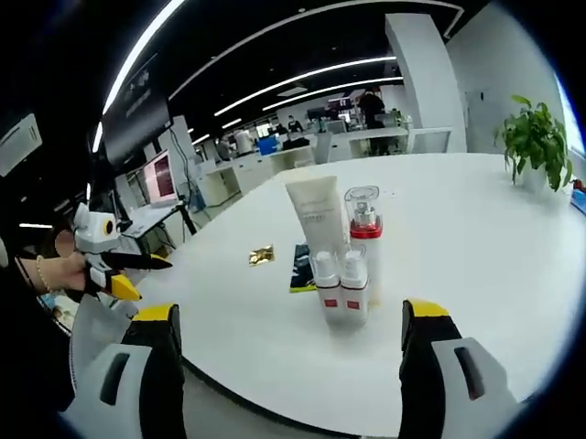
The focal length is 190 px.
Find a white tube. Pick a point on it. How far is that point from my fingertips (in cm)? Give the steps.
Where the fingertips would meet: at (306, 299), depth ≈ 12.8 cm
White tube: at (314, 197), depth ≈ 22.1 cm
Ahead = object depth − fingertip depth = 22.1 − 12.8 = 9.3 cm
Right of the fingertips ≈ 1.6 cm
Down from the fingertips ≈ -8.2 cm
Straight-line distance = √(ahead² + right² + down²) = √(9.3² + 1.6² + (-8.2)²) = 12.5 cm
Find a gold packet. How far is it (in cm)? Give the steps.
Location: (263, 255)
Edge pixels: (249, 259), (273, 252)
Span in pixels = √((273 − 249)² + (259 − 252)²) = 25 px
True span ≈ 6.1 cm
Distance = focal length × true span / span in pixels = 190 × 6.1 / 25 = 46.4 cm
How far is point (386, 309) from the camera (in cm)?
23.2
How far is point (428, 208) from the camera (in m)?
0.41
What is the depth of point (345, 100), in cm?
433.8
